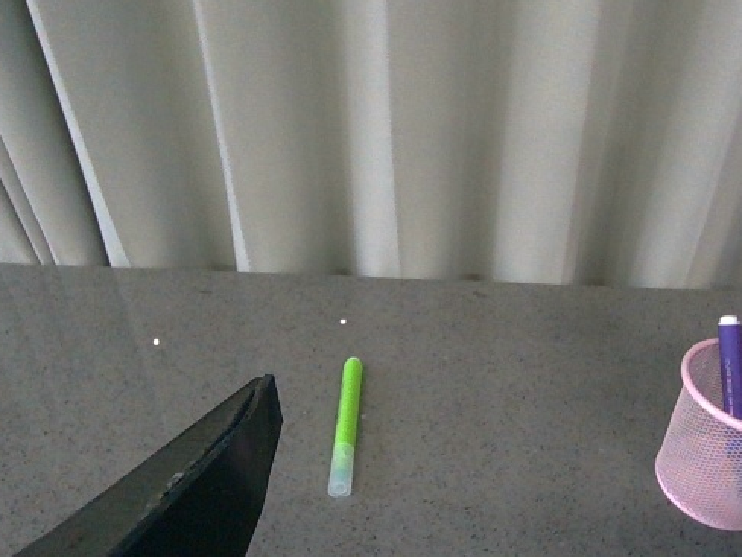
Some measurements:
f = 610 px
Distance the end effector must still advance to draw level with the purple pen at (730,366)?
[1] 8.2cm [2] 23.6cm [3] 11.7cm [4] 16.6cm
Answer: [2]
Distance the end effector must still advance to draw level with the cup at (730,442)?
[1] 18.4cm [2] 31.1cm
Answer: [1]
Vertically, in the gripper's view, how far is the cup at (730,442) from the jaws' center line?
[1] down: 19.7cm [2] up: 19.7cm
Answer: [1]
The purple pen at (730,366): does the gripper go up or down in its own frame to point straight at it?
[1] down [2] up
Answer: [1]
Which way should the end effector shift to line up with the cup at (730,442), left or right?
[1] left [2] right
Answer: [2]
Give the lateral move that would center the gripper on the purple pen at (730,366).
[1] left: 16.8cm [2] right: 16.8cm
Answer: [2]
